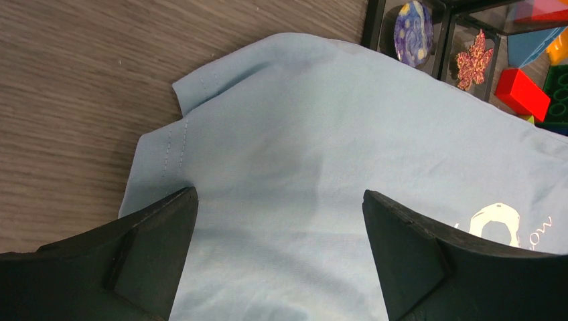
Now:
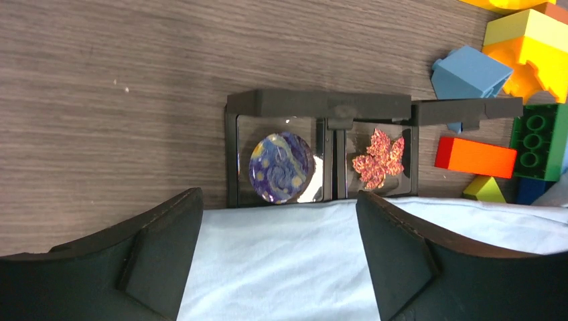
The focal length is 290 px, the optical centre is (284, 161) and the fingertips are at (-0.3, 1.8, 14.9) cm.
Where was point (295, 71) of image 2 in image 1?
out of view
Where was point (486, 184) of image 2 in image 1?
[528, 120]
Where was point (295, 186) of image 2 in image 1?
[419, 58]
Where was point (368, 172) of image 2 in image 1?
[464, 71]
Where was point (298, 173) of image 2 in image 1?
[423, 46]
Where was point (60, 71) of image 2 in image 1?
out of view
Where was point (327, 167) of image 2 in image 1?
[438, 54]
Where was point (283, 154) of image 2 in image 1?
[419, 22]
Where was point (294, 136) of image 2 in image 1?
[428, 10]
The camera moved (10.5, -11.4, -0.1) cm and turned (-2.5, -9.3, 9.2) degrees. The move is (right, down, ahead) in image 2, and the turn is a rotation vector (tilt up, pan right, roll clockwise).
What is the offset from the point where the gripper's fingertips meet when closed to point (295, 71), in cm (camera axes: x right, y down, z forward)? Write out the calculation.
Same point in image 1: out of view, so can't triangulate
Estimated depth ≈ 18.5 cm
Right of the camera = (x - centre x) * depth / focal length = (295 - 284) * 18.5 / 290 = 0.7 cm
Down from the camera = (y - centre y) * depth / focal length = (71 - 161) * 18.5 / 290 = -5.7 cm
Offset = (right, down, depth) - fingertips = (0.7, -5.7, 18.5) - (-0.3, 1.8, 14.9) = (1.0, -7.5, 3.6) cm
Would closing now pinch that exact spot? no
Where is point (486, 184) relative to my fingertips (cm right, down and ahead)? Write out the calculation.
Same point in image 1: (528, 120)
Lens distortion: small
With the camera's turn undone = (528, 120) rotated by (2.5, 9.3, -9.2) degrees = (612, 49)
Shift in y = 49 - 184 = -135 px
Pixels from centre = 49 - 161 = -112 px
Depth = (focal length * move down - pixels from centre * move ahead) / shift = (290 * (-11.4) - (-112) * (-0.1)) / (-135) = (-3306 - 11.2) / (-135) = -3317.2 / (-135) = 24.6 cm
Right of the camera ≈ 17.4 cm
Down from the camera ≈ 2.0 cm
Offset = (right, down, depth) - fingertips = (17.4, 2.0, 24.6) - (-0.3, 1.8, 14.9) = (17.7, 0.2, 9.7) cm
Would closing now pinch that exact spot? no
